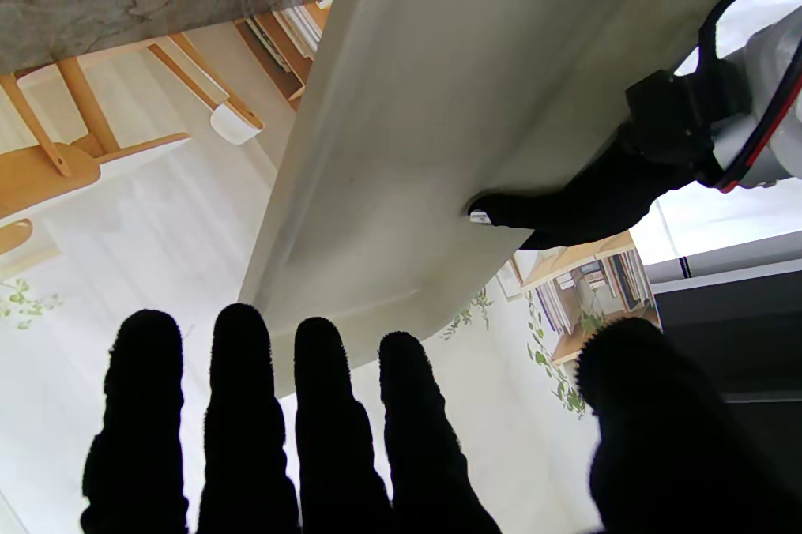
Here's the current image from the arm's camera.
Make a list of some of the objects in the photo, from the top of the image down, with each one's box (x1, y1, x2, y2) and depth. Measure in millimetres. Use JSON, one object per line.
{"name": "wooden bookshelf", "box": [521, 231, 634, 289], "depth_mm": 788}
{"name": "trailing green plant", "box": [525, 291, 586, 420], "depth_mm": 685}
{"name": "wooden bookshelf", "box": [552, 306, 661, 365], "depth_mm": 727}

